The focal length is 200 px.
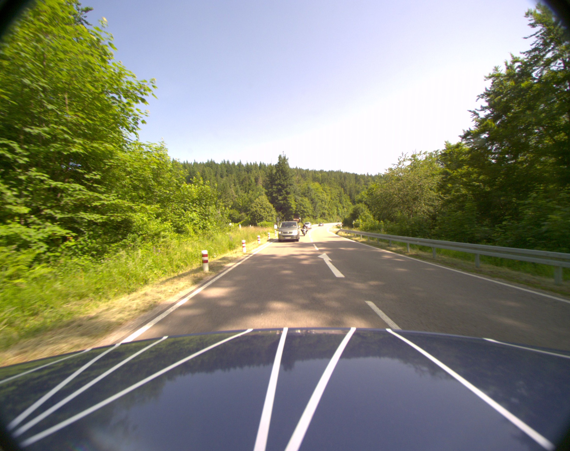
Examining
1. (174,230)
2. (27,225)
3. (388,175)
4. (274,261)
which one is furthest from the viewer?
(388,175)

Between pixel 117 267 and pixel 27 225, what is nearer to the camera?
pixel 27 225

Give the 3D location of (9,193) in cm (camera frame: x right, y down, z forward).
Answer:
(-626, -78, 453)

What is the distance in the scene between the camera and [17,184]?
448 cm

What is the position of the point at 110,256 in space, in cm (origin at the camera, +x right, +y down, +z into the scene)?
(-552, 91, 630)

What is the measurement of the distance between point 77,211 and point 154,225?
122 inches

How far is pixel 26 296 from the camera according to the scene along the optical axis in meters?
3.80

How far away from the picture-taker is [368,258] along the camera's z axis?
9385 mm

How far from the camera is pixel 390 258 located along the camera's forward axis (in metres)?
9.46

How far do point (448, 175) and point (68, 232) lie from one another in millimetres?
44690

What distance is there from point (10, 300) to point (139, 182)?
903 centimetres

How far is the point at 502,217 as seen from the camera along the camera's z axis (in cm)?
1827

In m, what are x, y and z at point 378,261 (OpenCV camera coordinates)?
(3.99, 1.46, 8.66)

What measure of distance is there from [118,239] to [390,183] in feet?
126

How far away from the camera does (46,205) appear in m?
4.98

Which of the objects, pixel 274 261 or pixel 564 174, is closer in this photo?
pixel 274 261

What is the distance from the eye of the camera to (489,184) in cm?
1902

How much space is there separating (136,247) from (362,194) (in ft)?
259

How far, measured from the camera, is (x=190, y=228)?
1251cm

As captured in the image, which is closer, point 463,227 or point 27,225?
point 27,225

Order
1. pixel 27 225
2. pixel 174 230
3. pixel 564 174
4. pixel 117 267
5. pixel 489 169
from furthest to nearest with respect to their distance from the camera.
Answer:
pixel 489 169 → pixel 564 174 → pixel 174 230 → pixel 117 267 → pixel 27 225

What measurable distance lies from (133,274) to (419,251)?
14141mm

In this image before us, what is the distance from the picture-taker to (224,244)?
13.8m
